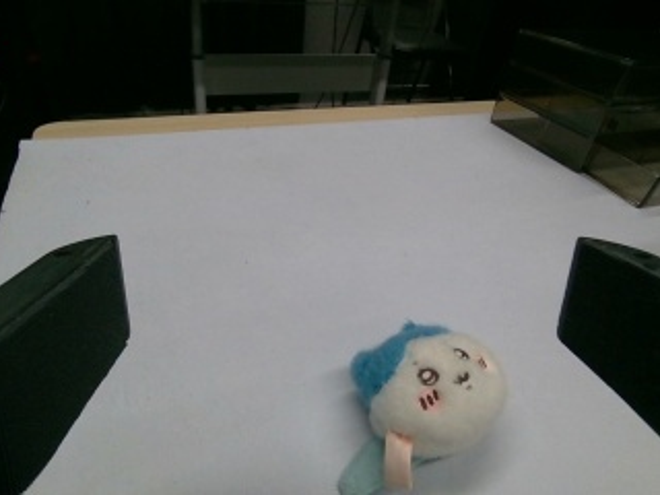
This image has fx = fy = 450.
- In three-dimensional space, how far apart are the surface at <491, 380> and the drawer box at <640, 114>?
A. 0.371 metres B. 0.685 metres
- A
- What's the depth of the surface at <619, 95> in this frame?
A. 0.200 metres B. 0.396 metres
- B
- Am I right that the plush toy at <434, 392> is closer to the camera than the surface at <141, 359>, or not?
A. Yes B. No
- A
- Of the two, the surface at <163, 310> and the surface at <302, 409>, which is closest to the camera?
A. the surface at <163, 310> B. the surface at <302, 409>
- B
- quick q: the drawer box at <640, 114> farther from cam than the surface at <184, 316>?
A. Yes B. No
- A
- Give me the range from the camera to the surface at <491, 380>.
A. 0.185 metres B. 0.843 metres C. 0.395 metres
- A
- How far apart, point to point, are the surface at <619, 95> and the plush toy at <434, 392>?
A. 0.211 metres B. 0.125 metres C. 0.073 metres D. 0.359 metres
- D
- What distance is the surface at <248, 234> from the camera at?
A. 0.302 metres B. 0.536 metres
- A
